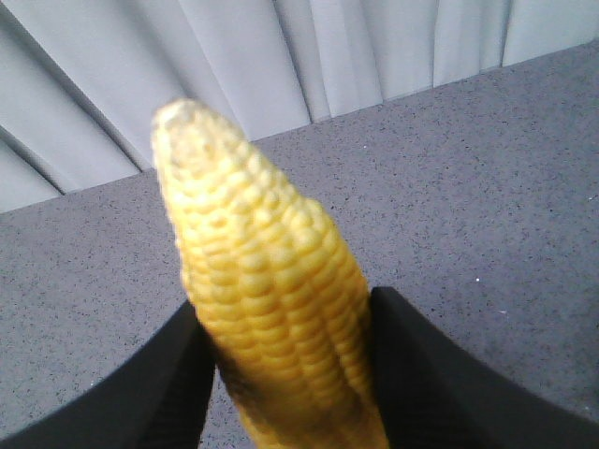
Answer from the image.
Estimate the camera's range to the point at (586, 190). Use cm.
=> 46.3cm
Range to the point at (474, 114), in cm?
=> 54.6cm
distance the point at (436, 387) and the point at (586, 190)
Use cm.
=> 47.8cm
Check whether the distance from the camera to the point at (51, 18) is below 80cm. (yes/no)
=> Yes
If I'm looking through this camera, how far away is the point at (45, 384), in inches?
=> 20.4in
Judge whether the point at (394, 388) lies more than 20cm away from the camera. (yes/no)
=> No
